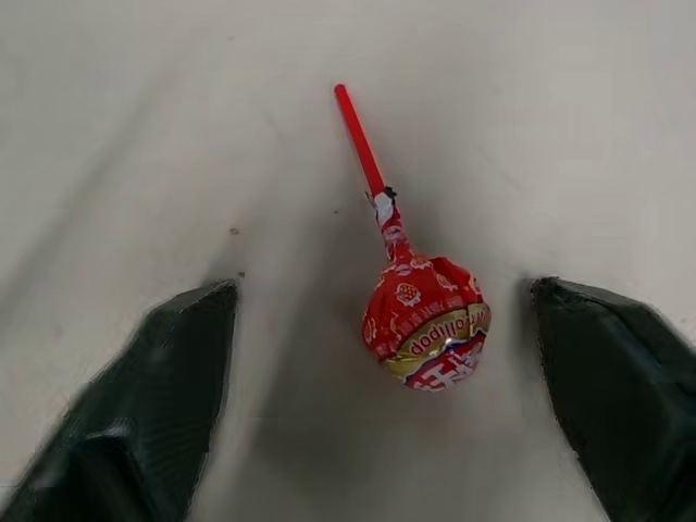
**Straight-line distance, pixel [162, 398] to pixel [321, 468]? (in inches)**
1.5 in.

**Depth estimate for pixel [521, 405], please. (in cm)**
9.3 cm.

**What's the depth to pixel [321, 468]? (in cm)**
8.6 cm.

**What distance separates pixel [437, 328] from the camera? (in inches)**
3.3 in.

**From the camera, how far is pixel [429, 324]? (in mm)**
84 mm.

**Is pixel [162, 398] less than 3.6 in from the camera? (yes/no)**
Yes.

